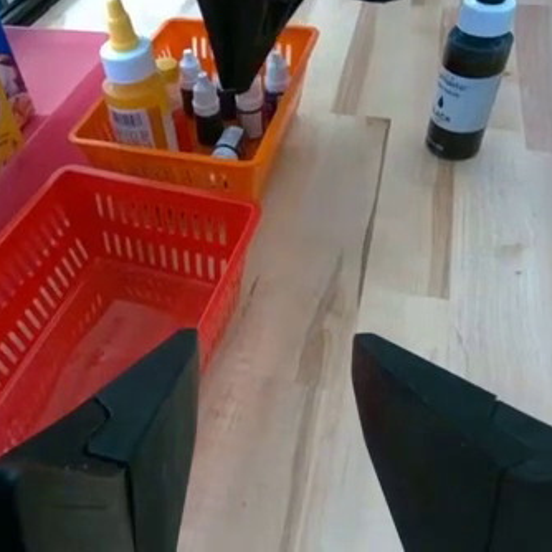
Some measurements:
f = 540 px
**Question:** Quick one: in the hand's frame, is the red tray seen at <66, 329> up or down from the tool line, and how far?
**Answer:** Down: 0.075 metres

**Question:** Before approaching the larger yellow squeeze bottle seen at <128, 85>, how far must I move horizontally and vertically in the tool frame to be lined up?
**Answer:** Left: 0.063 metres and up: 0.046 metres

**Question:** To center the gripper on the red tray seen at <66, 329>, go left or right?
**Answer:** Left

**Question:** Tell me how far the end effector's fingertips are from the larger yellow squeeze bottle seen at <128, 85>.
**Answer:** About 0.213 metres

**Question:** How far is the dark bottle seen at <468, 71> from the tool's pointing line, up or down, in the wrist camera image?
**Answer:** Up: 0.053 metres

